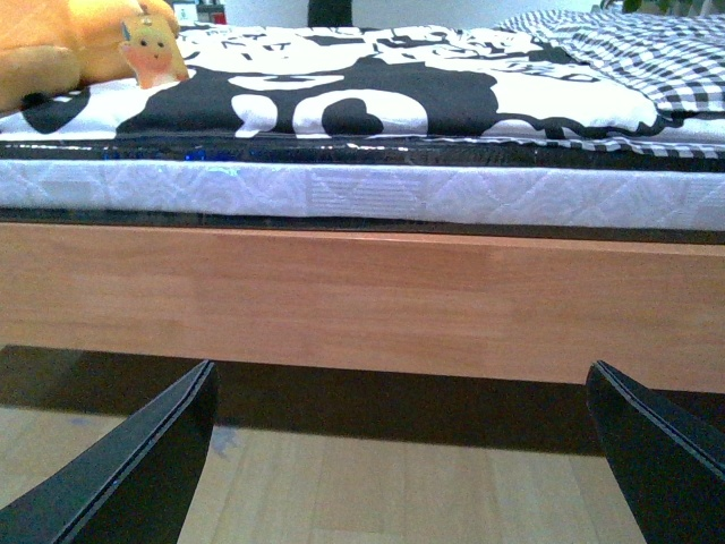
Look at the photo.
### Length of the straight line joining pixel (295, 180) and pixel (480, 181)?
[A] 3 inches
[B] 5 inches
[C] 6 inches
[C] 6 inches

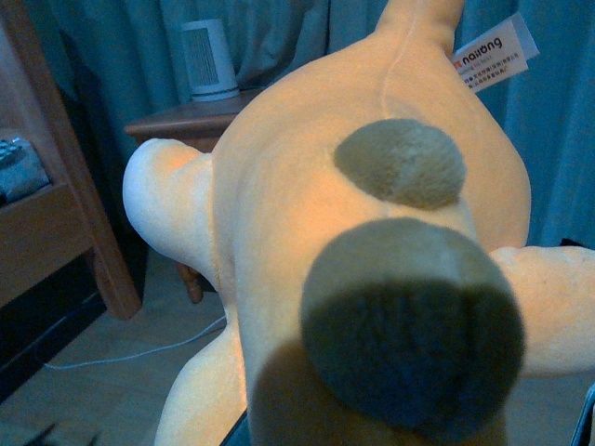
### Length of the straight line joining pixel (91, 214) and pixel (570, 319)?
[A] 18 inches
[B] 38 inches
[B] 38 inches

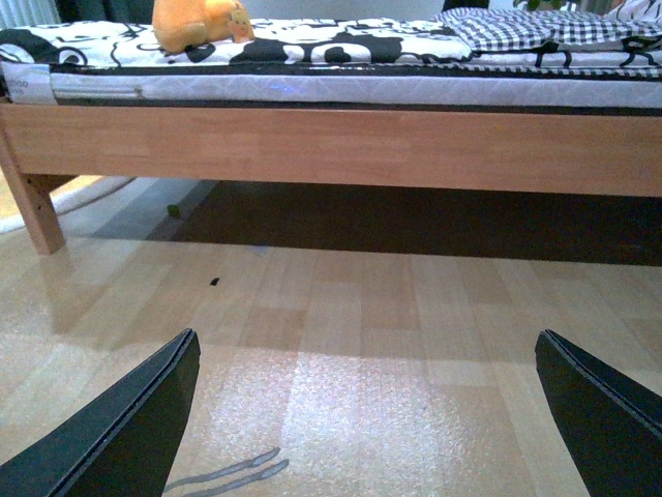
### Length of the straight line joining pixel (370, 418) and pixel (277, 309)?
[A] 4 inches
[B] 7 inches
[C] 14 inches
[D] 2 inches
[C] 14 inches

